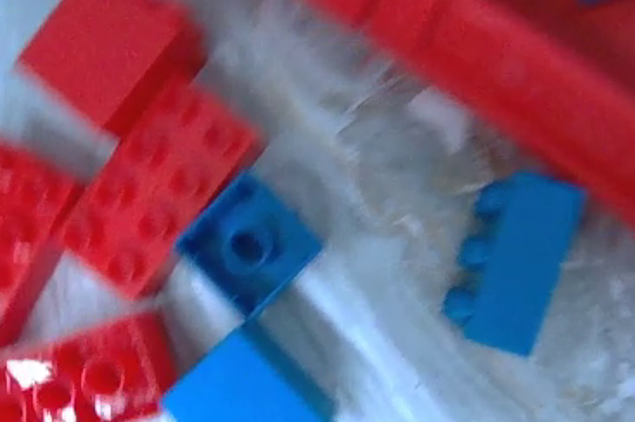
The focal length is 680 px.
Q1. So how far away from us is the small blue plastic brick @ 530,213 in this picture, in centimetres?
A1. 18.1 cm from the camera.

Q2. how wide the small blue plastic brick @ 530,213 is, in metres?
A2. Looks like 0.028 m.

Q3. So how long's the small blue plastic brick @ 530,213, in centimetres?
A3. Roughly 4.7 cm.

